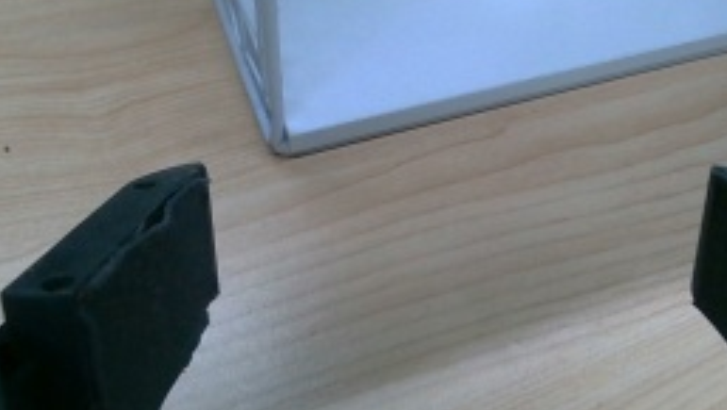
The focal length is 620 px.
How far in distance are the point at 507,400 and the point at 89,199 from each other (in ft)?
0.47

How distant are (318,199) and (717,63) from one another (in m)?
0.19

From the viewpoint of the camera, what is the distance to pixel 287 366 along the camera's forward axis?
0.581 ft

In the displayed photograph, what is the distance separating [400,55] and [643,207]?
105 millimetres

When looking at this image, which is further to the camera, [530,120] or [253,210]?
[530,120]

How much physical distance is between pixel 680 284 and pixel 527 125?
3.08 inches

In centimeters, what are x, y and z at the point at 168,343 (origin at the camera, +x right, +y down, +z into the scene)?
(-2.5, 1.8, 8.2)

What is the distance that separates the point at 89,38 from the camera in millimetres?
243

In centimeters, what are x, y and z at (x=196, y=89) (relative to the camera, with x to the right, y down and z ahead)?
(-6.3, -4.4, 23.2)

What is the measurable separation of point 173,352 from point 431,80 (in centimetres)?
16.2

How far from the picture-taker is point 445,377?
178mm

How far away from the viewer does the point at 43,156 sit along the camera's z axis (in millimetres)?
210

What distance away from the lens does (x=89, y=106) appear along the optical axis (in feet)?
0.73

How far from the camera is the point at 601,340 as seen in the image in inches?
7.36

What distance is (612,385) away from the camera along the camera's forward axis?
0.589 ft

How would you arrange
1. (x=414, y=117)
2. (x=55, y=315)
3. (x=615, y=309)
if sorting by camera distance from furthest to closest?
(x=414, y=117) > (x=615, y=309) > (x=55, y=315)

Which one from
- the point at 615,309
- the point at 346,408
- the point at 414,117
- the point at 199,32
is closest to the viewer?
the point at 346,408

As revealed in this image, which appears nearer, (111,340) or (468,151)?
(111,340)

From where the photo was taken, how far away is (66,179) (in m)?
0.21

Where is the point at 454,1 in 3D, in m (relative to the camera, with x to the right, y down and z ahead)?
(0.038, -0.085, 0.250)

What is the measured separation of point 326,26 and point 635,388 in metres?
0.17

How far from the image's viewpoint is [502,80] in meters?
0.23

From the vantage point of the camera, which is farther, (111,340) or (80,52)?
(80,52)
